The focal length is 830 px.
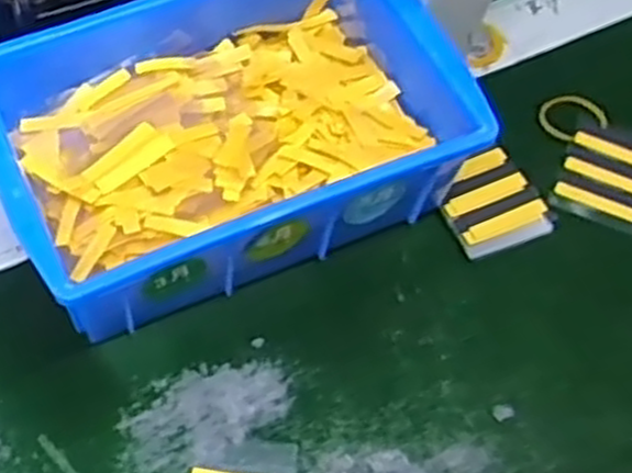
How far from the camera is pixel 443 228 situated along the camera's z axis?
0.406 metres

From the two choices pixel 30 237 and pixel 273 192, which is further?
pixel 273 192

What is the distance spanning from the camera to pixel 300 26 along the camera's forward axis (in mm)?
422

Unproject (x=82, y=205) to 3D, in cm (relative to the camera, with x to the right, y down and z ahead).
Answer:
(-10.2, -1.4, 35.4)

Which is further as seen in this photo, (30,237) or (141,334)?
(141,334)

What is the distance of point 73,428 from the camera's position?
13.16 inches

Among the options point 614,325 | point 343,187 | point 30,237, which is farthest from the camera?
point 614,325

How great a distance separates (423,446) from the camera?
350 mm

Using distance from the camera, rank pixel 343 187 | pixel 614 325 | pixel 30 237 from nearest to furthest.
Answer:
pixel 30 237 → pixel 343 187 → pixel 614 325

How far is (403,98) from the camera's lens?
0.403 meters

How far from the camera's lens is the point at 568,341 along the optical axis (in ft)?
1.254

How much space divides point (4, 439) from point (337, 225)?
17.0 cm

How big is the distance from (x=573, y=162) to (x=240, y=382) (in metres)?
0.199

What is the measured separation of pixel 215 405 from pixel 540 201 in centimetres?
18.0

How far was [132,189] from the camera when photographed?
356 millimetres

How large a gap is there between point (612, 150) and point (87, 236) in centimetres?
25.8

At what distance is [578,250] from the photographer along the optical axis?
0.408 meters

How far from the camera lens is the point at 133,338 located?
357 millimetres

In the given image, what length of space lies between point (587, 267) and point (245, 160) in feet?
0.535

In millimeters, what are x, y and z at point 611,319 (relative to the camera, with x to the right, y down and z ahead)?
(128, 38, 391)

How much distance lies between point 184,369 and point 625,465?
185 mm

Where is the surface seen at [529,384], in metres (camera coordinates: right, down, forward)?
(0.089, 0.064, 0.369)
